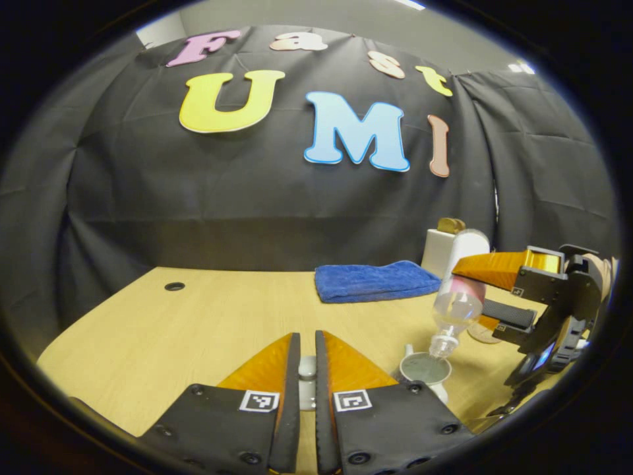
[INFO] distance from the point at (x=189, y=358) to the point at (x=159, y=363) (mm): 52
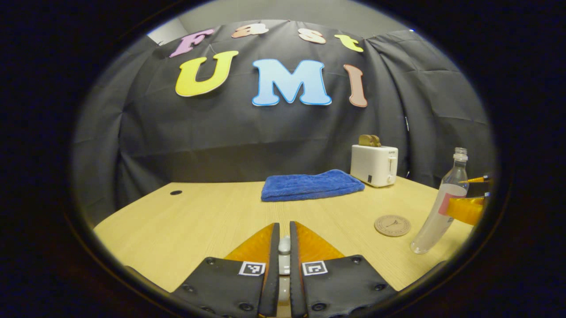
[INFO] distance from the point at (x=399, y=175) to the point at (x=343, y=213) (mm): 738
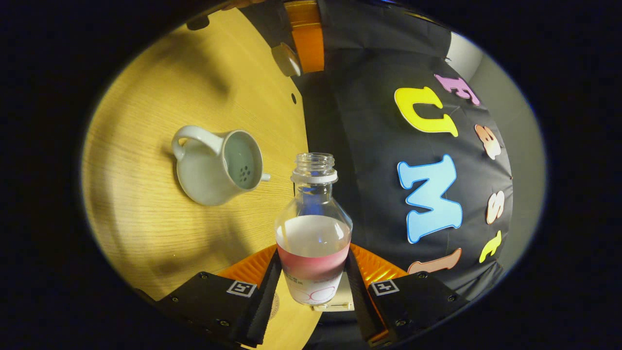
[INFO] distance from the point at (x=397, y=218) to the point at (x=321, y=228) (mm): 492
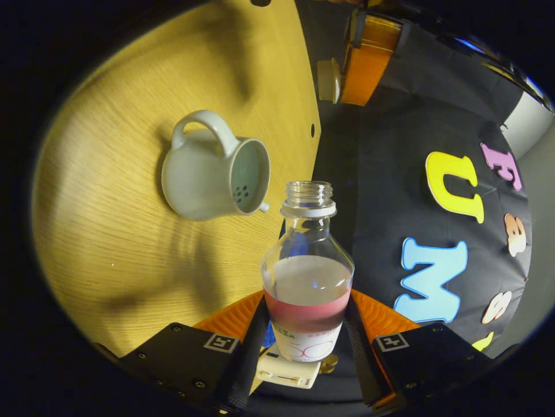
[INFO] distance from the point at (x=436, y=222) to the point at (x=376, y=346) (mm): 606
